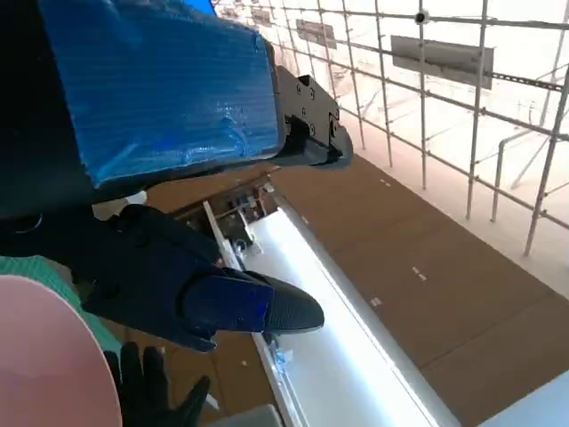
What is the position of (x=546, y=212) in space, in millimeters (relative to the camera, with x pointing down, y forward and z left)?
(-26, 2483, -1892)

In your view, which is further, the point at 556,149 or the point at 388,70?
the point at 388,70

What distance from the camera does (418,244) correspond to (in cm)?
241.3

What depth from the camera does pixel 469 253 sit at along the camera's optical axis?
2.229m

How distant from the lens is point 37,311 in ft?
0.970

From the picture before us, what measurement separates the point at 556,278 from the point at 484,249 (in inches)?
22.09

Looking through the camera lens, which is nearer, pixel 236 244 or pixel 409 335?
pixel 409 335

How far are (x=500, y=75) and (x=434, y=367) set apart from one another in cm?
206.9

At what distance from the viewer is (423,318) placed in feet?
6.469

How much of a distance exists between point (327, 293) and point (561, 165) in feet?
6.038

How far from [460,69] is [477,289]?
174.9cm

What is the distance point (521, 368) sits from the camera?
5.333 feet

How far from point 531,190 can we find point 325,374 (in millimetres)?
2040

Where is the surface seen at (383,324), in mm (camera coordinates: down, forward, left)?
(632, 2025, -584)

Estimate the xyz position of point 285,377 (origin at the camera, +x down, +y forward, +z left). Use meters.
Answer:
(1.013, 2.175, -0.015)

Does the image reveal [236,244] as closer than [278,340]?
No

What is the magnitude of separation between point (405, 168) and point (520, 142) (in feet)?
3.552

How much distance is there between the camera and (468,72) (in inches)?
105.00

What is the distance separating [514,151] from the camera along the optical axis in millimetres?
2644

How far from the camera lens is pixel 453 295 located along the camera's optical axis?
2023 millimetres

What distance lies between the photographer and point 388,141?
3.740 meters
